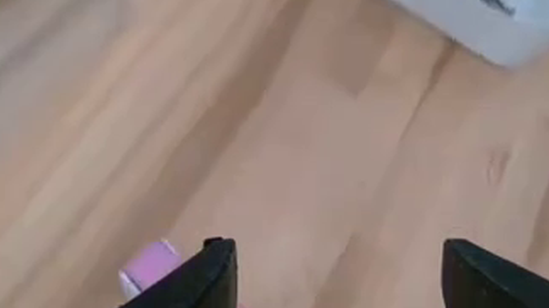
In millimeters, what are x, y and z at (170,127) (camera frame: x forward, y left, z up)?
(394, 74, 18)

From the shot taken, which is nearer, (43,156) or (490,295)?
(490,295)

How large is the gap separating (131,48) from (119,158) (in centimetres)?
8.8

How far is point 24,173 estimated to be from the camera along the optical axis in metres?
0.35

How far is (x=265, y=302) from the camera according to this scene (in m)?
0.36

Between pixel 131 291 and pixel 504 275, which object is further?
pixel 131 291

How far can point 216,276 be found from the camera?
86mm

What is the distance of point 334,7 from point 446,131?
0.14 m

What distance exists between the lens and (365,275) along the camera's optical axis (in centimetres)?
38.9

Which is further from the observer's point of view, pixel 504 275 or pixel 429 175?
pixel 429 175

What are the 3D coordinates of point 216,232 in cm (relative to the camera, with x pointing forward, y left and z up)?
(37.2, 3.9, -5.4)

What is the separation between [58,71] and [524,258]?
1.247 ft

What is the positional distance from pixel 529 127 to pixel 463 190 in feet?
0.34

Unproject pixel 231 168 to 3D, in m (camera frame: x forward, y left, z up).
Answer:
(0.394, 0.031, -0.011)

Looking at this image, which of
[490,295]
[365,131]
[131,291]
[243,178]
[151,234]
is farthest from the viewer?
[365,131]

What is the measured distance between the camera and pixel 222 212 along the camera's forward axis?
0.38 meters

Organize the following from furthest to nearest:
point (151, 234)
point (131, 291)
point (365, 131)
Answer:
point (365, 131) → point (151, 234) → point (131, 291)

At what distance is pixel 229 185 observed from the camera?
388mm

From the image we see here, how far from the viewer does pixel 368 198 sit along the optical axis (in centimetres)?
41.4

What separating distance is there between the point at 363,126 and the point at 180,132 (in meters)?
0.14

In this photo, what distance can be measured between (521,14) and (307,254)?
318 millimetres

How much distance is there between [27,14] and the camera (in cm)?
40.0

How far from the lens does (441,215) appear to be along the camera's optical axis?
1.393 ft
